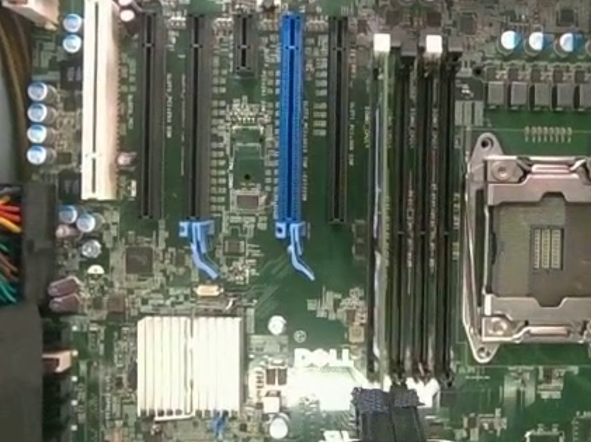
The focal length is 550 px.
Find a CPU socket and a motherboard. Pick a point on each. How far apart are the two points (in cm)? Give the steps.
CPU socket: pixel (549, 258), depth ≈ 25.1 cm
Motherboard: pixel (419, 156), depth ≈ 24.9 cm
Offset across the image ≈ 7.5 cm
Depth offset = 25.1 − 24.9 = 0.2 cm
Distance = √(offset across the image² + depth offset²) = √(7.5² + 0.2²) = 7.5 cm
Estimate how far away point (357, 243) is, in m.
0.250
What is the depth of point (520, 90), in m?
0.245
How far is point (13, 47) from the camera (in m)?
0.235
